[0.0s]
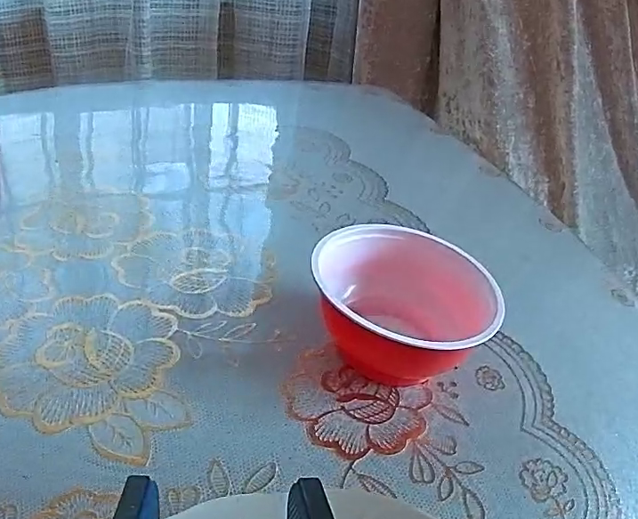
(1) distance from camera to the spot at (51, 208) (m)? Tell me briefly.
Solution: About 0.42 metres from the camera.
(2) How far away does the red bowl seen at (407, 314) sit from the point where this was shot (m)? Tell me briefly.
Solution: The red bowl seen at (407, 314) sits about 0.37 metres away.
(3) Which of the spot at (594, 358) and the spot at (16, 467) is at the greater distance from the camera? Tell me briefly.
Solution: The spot at (594, 358) is farther.
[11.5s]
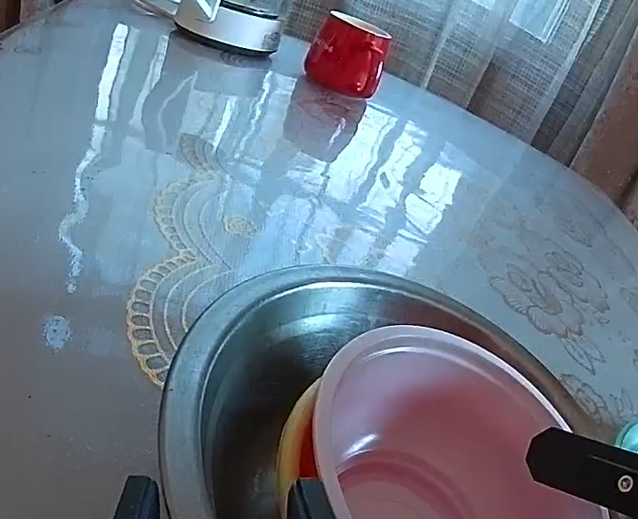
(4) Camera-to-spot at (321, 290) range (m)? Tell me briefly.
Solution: It's 0.19 metres away.
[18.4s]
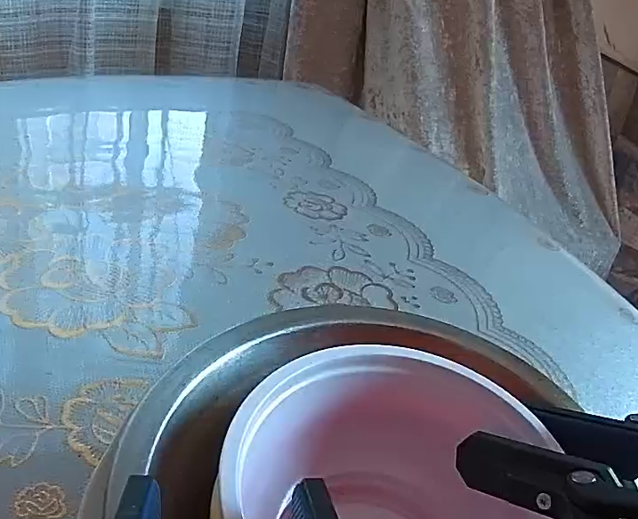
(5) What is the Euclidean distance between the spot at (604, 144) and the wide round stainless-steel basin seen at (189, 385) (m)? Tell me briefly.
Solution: Approximately 1.48 metres.
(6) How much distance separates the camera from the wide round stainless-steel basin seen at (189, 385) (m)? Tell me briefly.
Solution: 0.16 metres from the camera.
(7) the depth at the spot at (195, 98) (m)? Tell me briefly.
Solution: It's 0.73 metres away.
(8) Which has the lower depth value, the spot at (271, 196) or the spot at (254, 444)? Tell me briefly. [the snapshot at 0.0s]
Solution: The spot at (254, 444).
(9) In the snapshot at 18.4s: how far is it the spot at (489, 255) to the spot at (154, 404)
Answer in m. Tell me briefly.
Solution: Best guess: 0.40 metres.
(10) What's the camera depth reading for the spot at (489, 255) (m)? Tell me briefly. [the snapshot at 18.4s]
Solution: Estimated at 0.49 metres.
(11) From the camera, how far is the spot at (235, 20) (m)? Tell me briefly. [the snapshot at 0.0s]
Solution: Approximately 1.01 metres.
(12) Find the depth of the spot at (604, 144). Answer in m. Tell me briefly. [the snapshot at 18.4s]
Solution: The spot at (604, 144) sits about 1.33 metres away.
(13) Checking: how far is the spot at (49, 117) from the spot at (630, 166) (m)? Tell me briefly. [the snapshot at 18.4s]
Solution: About 2.02 metres.
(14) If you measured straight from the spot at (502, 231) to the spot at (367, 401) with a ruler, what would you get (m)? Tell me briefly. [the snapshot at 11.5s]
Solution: They're about 0.36 metres apart.
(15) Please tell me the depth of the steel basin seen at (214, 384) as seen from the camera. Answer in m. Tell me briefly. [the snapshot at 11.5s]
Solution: Estimated at 0.15 metres.
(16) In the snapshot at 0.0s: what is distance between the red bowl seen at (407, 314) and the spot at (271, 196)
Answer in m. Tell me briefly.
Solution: I get 0.18 metres.
